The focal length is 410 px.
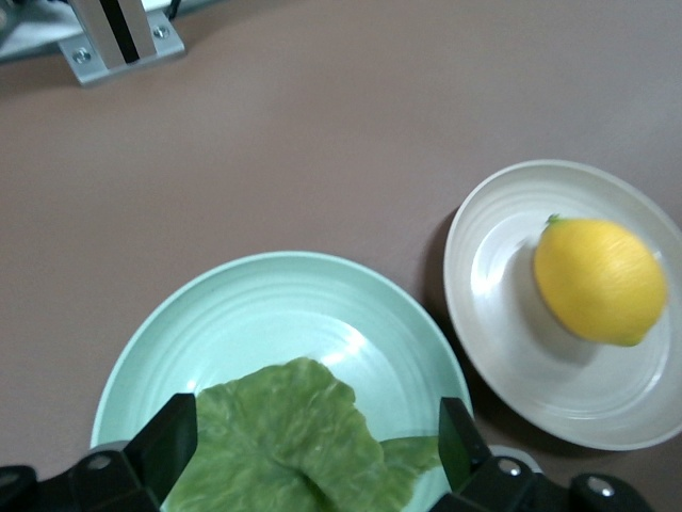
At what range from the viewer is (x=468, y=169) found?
1.129 feet

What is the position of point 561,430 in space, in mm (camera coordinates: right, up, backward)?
(130, -102, -246)

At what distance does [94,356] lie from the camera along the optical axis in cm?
25.4

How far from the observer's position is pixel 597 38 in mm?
423

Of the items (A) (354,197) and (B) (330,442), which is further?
(A) (354,197)

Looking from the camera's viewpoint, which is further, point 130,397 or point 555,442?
point 555,442

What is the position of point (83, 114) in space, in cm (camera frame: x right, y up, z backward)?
(-19.6, 11.0, -30.8)

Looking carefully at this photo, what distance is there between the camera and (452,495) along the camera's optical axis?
0.089 m

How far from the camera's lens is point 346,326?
272 millimetres

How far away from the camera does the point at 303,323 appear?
0.892 ft

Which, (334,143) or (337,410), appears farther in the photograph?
(334,143)

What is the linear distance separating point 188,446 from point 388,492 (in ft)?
0.438

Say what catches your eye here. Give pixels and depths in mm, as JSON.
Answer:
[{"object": "mint plate", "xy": [266, 309], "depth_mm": 270}, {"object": "lettuce", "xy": [288, 437], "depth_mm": 233}, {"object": "beige plate", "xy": [501, 320], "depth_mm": 294}, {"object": "lemon", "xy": [599, 278], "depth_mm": 244}]

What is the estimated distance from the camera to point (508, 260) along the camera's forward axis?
31.0 cm

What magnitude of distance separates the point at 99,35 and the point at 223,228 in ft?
0.551

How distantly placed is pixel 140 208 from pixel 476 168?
0.264 m

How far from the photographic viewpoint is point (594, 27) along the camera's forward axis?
42.9 cm

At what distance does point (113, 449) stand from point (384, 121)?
0.303 m
